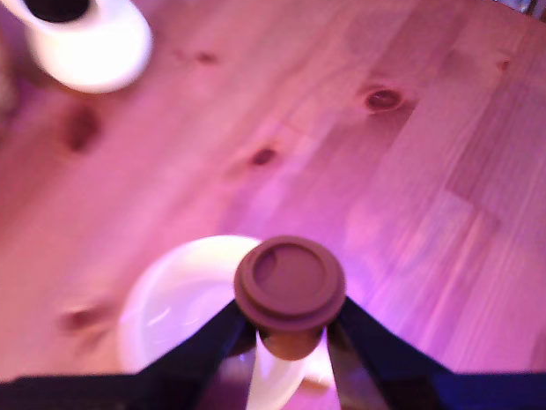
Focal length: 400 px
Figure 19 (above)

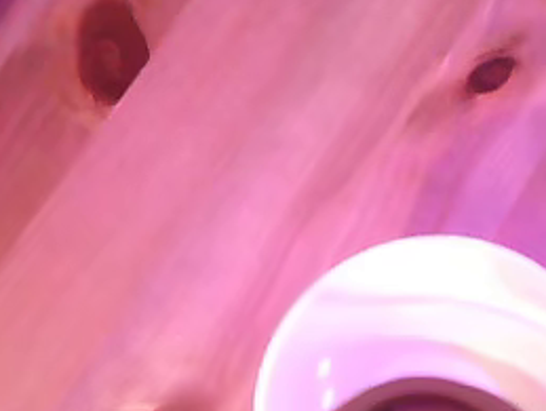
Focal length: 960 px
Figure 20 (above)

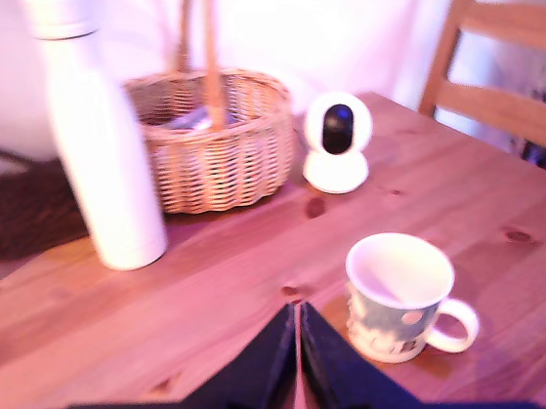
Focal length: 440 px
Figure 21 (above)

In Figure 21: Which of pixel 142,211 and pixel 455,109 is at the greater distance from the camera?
Pixel 455,109.
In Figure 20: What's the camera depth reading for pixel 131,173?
~0.33 m.
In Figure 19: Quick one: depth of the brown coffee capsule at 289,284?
~0.09 m.
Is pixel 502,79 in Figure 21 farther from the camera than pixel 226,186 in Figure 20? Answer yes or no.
Yes.
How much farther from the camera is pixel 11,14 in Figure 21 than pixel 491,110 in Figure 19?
0.19 m.
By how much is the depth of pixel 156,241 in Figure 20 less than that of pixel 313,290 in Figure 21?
0.09 m.
